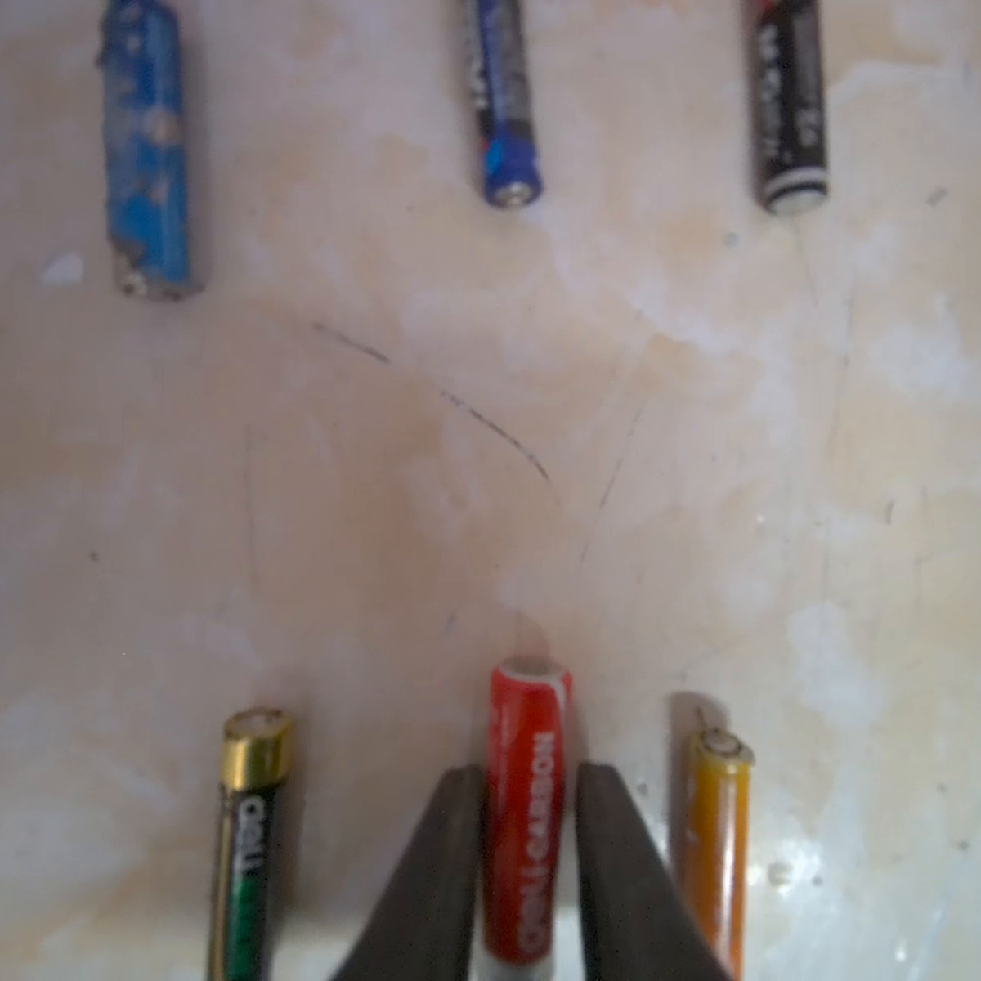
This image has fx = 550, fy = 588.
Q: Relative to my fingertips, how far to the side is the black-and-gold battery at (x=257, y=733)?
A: left by 1.7in
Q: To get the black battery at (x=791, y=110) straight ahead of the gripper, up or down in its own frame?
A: up
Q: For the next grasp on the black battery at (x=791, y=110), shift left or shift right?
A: right
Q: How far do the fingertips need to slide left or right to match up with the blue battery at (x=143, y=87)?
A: left by 2.3in
